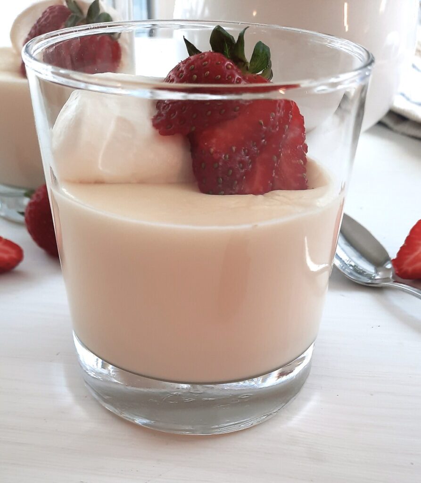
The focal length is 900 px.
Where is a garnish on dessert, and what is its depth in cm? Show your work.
Location: (236, 124)
Edge pixels: (185, 38), (274, 189)
Size in the image = √((274 - 185)² + (189 - 38)²) = 175 px
Real size ≈ 4.3 cm
Depth = focal length × real size / size in the image = 900 × 4.3 / 175 = 22.1 cm
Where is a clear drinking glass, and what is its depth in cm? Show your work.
Location: (185, 246)
Edge pixels: (188, 432), (203, 23)
Size in the image = √((203 - 188)² + (432 - 23)²) = 409 px
Real size ≈ 10.2 cm
Depth = focal length × real size / size in the image = 900 × 10.2 / 409 = 22.4 cm
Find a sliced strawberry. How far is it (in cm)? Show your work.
Location: (233, 147)
Edge pixels: (199, 187), (275, 100)
Size in the image = √((275 - 199)² + (187 - 100)²) = 116 px
Real size ≈ 2.8 cm
Depth = focal length × real size / size in the image = 900 × 2.8 / 116 = 21.7 cm
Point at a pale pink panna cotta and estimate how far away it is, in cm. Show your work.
Location: (183, 253)
Edge pixels: (53, 158), (309, 344)
Size in the image = √((309 - 53)² + (344 - 158)²) = 316 px
Real size ≈ 7.8 cm
Depth = focal length × real size / size in the image = 900 × 7.8 / 316 = 22.2 cm
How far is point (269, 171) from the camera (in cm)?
22.5
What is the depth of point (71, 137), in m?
0.226
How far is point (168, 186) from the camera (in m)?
0.227
